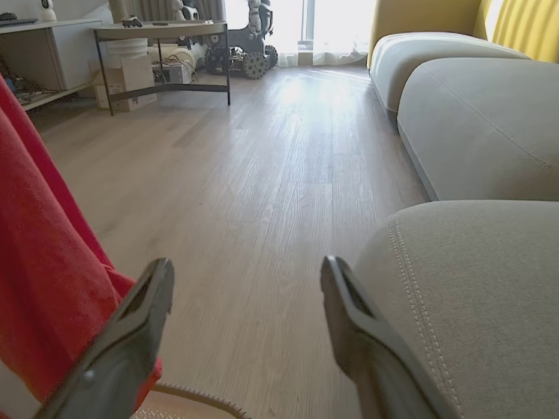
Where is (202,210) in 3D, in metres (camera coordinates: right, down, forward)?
(-0.256, 0.004, 1.219)

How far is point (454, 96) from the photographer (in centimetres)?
112.3

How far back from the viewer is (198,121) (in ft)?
7.152

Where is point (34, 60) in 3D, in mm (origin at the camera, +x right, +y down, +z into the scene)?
(-1377, -844, 2030)

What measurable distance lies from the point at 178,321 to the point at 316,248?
1.419 ft

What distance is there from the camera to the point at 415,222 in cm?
46.0

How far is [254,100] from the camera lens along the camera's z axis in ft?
8.792

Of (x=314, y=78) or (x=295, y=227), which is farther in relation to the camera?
(x=314, y=78)

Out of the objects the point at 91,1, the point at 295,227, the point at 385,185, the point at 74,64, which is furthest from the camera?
the point at 91,1

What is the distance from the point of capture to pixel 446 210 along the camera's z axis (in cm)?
47.5

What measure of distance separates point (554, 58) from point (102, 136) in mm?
2134

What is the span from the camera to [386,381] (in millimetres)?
71

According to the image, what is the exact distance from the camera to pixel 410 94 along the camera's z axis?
153.5 cm

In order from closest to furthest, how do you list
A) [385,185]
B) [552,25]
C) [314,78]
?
[385,185] < [552,25] < [314,78]

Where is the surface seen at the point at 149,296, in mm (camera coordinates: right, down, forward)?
(-32, 22, 88)

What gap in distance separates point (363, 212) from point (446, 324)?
923mm

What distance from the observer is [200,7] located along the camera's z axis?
3677 millimetres

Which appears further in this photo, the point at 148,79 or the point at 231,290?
the point at 148,79

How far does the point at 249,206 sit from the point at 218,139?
756 millimetres

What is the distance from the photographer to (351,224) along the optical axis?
114.9 cm

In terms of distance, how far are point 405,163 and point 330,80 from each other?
1.965m

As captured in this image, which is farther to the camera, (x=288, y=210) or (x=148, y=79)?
(x=148, y=79)

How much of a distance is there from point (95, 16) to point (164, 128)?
1564mm
